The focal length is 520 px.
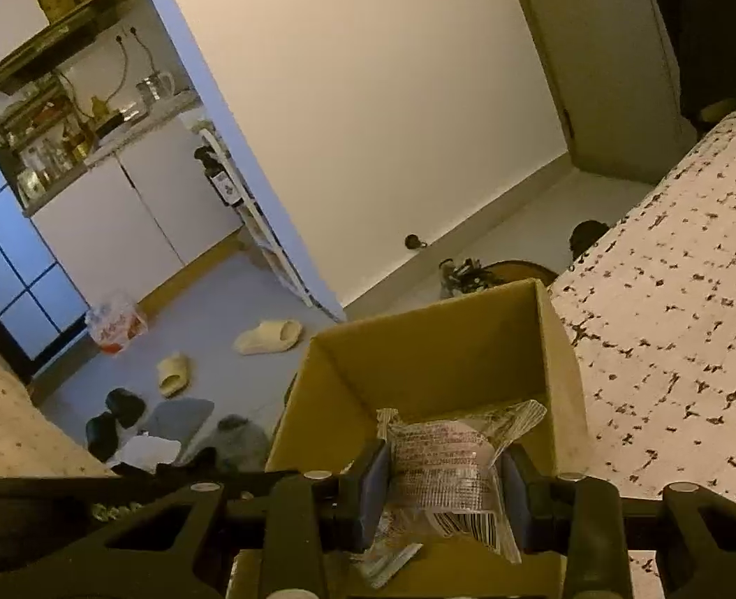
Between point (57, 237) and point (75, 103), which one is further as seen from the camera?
point (75, 103)

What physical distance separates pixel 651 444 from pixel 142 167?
230.2 cm

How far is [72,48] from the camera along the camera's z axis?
2129 mm

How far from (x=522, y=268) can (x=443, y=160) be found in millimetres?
378

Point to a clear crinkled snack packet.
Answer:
[453, 467]

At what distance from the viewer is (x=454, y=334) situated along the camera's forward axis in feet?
1.02

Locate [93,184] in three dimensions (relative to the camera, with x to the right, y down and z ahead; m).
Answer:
(-1.228, -0.509, 2.051)

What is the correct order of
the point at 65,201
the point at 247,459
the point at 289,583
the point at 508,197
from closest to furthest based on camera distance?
1. the point at 289,583
2. the point at 247,459
3. the point at 508,197
4. the point at 65,201

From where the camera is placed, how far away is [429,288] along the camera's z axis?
1379mm

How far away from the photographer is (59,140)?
7.243ft

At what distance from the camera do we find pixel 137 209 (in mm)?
2169

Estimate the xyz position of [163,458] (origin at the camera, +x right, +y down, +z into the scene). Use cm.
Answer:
(-56.8, 41.8, 129.7)

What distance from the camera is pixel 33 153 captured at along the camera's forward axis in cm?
218.2

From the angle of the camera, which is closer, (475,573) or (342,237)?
(475,573)

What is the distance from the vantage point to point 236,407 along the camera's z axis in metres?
1.35

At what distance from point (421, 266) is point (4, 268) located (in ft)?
7.63

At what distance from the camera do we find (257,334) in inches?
60.33

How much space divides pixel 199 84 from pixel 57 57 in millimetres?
1609
